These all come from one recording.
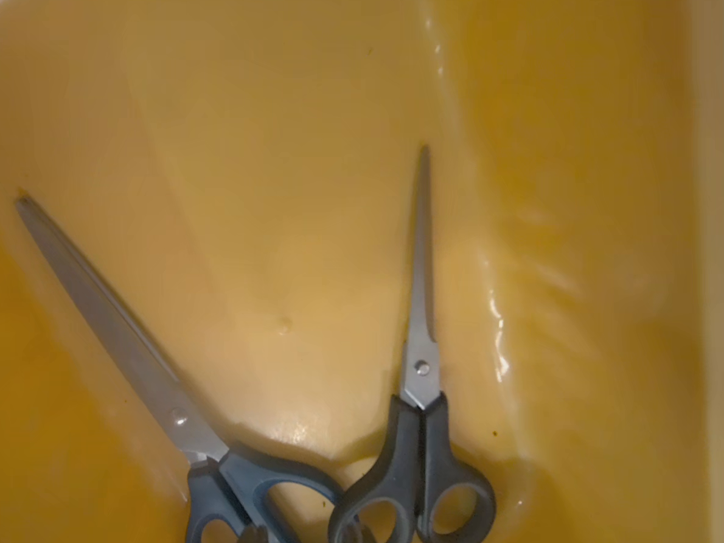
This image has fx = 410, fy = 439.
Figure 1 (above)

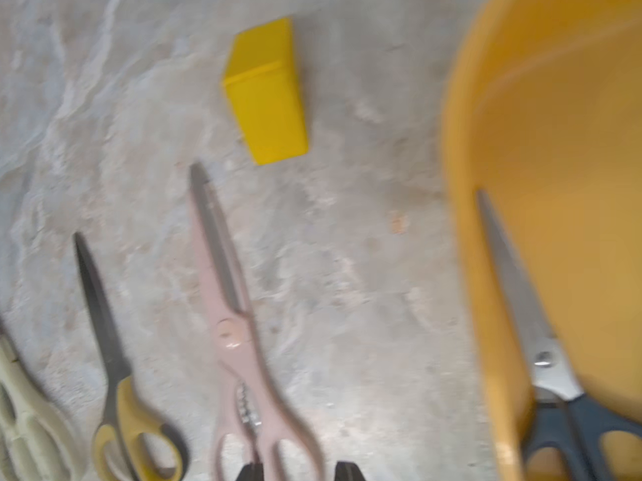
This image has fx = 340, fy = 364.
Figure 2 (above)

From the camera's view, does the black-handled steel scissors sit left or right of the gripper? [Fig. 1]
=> Left.
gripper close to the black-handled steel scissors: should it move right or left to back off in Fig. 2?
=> Left.
